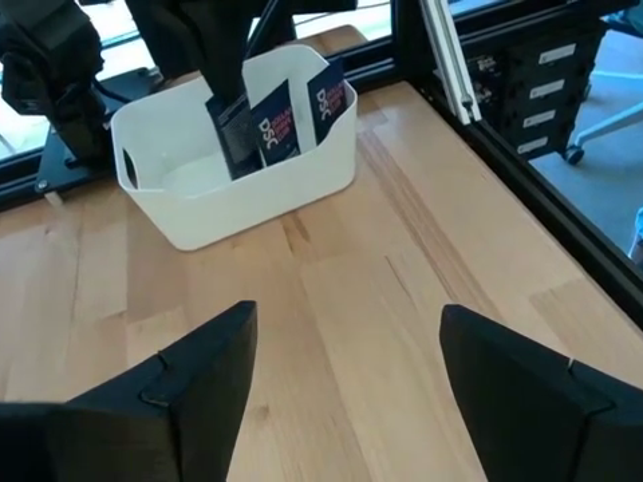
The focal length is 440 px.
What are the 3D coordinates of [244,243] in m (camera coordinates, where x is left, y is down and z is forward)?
(0.066, 0.002, 0.371)

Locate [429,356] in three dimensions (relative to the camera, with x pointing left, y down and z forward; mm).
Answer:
(-69, 75, 281)

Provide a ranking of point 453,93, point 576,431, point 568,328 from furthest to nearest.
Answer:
1. point 453,93
2. point 568,328
3. point 576,431

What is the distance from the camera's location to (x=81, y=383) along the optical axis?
0.305 meters

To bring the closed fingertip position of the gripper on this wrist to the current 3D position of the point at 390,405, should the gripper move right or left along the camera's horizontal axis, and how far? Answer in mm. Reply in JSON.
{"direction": "right", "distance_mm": 35}

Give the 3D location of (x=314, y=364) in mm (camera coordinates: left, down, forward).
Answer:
(5, 83, 289)

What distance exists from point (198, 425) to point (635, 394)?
0.216 feet

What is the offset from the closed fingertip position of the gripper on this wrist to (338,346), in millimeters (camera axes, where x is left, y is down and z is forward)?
(-5, 51, 186)

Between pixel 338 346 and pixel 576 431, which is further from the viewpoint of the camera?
pixel 338 346

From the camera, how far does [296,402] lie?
274 mm

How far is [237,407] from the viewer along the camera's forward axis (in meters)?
0.088

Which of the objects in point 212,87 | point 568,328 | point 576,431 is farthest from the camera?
point 212,87

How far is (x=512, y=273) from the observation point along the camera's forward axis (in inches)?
12.30

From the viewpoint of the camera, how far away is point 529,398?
7.1 cm

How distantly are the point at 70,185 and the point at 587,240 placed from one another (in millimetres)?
467

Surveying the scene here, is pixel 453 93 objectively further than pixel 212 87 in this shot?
Yes

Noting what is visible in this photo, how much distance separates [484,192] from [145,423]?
360mm

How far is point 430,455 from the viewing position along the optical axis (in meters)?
0.243

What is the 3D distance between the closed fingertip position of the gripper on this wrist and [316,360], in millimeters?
191

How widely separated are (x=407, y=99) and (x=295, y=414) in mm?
348

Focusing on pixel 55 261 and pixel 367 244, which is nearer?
pixel 367 244

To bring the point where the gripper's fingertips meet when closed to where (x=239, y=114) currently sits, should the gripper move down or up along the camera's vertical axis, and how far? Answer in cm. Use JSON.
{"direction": "up", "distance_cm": 11.6}

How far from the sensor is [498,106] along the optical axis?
1.812 feet

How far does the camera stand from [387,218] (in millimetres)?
365

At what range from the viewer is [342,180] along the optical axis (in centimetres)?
38.5

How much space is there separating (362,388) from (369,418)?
0.061 feet

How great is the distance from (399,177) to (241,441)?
0.254 meters
